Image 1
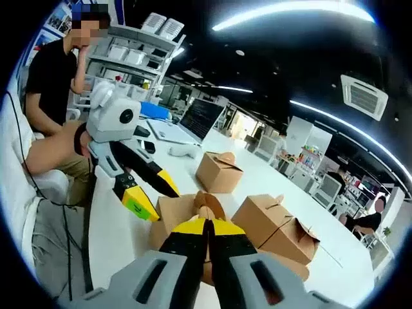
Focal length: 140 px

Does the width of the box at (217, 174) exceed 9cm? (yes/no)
yes

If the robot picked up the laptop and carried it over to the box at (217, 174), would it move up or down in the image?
down

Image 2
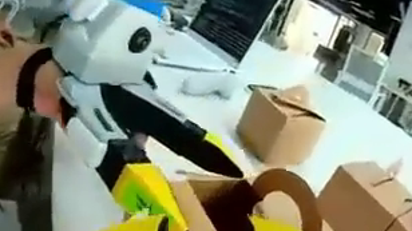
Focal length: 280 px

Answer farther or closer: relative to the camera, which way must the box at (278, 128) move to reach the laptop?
farther

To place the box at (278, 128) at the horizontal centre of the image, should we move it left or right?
left

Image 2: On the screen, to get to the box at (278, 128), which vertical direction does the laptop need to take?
down

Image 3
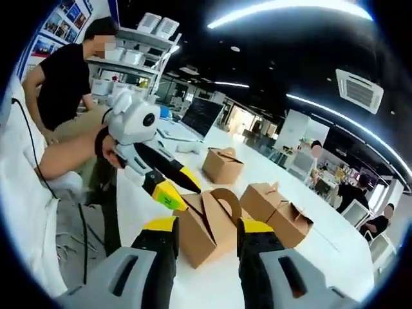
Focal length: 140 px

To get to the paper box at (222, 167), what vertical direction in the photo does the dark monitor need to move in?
down

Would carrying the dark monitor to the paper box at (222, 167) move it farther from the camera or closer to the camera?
closer

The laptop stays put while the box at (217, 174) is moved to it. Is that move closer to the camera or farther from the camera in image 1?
farther

